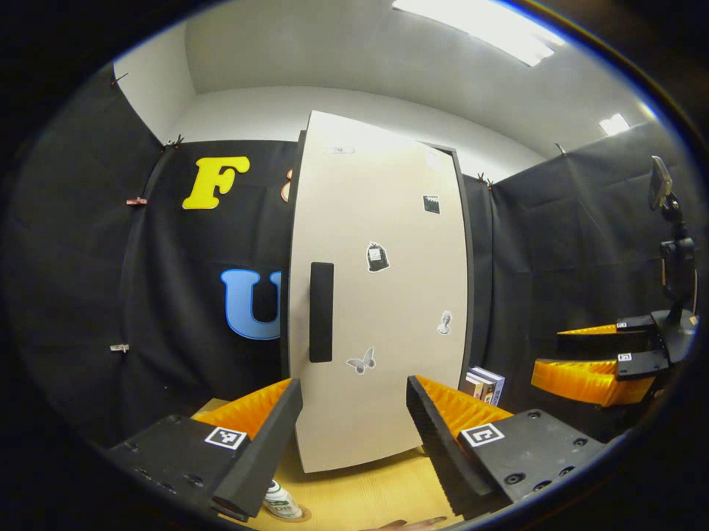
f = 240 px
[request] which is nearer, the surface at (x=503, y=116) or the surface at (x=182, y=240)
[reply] The surface at (x=182, y=240).
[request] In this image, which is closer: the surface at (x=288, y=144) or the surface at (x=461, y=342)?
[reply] The surface at (x=461, y=342).
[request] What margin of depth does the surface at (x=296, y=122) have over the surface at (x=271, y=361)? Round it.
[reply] 30cm.
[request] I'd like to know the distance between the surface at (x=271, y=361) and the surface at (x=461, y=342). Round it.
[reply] 71cm.
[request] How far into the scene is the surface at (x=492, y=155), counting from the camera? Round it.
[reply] 162cm.
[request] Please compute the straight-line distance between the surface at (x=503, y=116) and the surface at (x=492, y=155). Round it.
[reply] 66cm.
